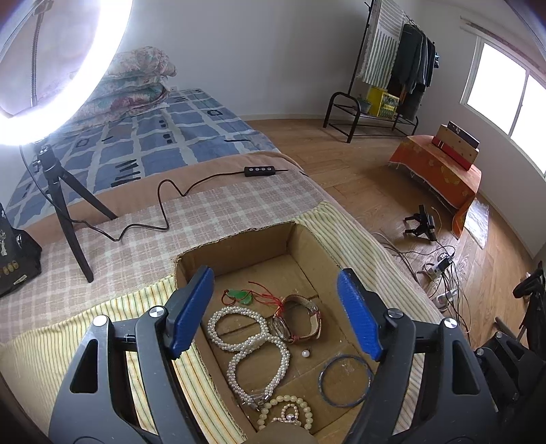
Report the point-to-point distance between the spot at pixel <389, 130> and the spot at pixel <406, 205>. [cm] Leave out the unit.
171.5
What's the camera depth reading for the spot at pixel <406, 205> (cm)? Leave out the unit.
108.6
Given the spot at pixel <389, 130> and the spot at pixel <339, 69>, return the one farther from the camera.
spot at pixel <389, 130>
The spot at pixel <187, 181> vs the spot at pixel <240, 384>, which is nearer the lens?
spot at pixel <240, 384>
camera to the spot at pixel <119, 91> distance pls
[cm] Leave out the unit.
59.8
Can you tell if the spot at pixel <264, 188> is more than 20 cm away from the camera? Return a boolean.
true
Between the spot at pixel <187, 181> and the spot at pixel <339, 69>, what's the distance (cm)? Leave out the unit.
197.9
